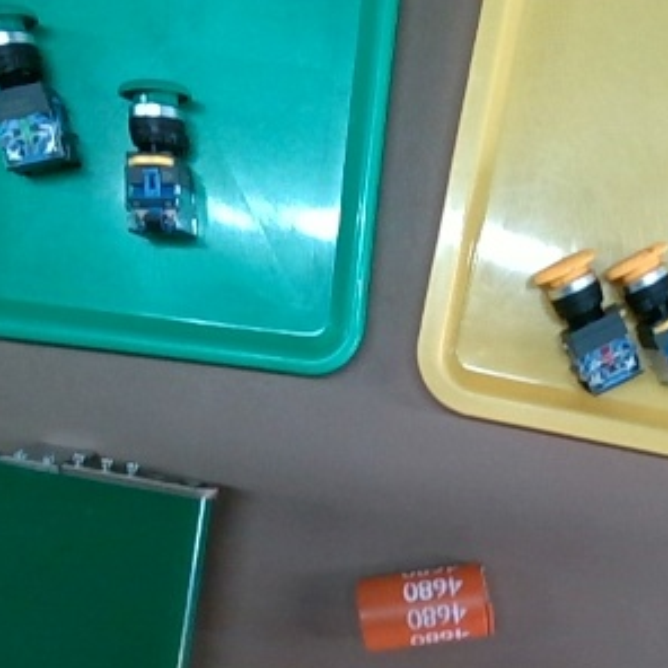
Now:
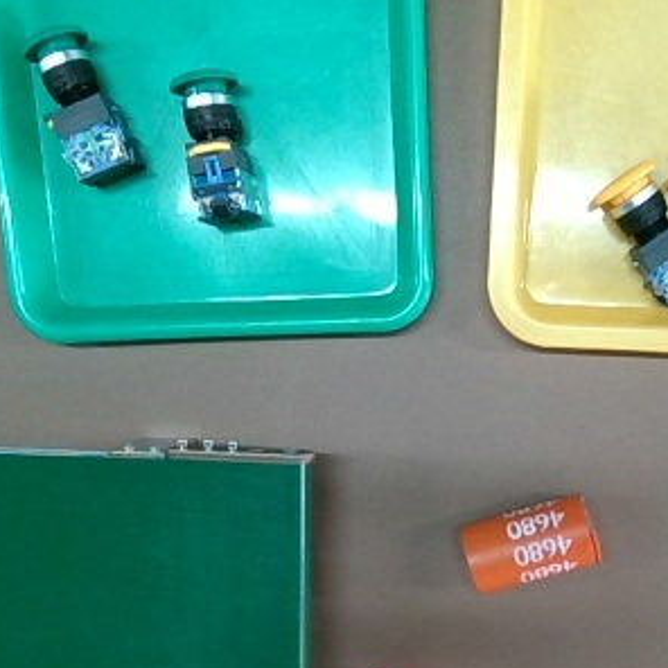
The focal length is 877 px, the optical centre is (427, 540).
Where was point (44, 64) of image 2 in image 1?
out of view
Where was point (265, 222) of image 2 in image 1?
[199, 243]
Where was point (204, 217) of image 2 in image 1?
[135, 229]
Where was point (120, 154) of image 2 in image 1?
[55, 149]
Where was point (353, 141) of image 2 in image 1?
[301, 177]
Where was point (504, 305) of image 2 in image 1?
[431, 366]
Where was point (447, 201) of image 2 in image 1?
[389, 254]
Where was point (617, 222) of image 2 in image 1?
[553, 303]
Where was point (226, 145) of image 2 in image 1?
[169, 160]
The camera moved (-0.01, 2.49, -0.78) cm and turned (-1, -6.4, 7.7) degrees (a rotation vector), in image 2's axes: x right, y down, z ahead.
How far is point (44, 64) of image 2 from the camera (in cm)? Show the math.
Match in image 1: out of view, so can't triangulate
Depth ≈ 48.3 cm
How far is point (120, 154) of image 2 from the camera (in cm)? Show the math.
Match in image 1: (55, 149)
Lens distortion: small
Corrected for the turn = (55, 149) rotated by (1, 6.4, -7.7) degrees = (116, 193)
Parallax in y = 193 − 154 = 39 px
Pixels from centre = 193 − 540 = -347 px
Depth = (focal length × move down − pixels from centre × move ahead) / parallax = (877 × 2.49 − (-347) × (-0.78)) / 39 = (2183.73 − 270.66) / 39 = 1913.07 / 39 = 49.1 cm
